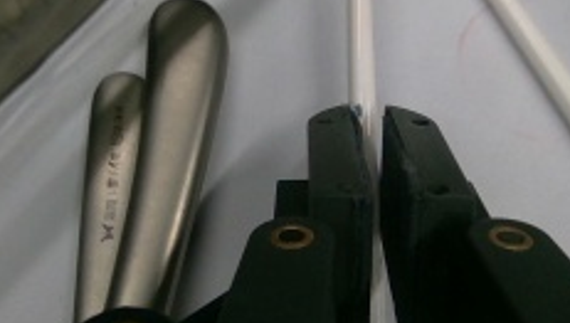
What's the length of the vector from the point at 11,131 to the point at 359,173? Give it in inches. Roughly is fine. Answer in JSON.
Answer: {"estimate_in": 3}
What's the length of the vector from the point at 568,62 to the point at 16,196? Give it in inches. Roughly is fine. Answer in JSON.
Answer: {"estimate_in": 5}
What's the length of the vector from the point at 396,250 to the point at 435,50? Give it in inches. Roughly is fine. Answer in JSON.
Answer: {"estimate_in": 3}
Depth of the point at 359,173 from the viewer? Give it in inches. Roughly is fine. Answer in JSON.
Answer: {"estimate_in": 3}
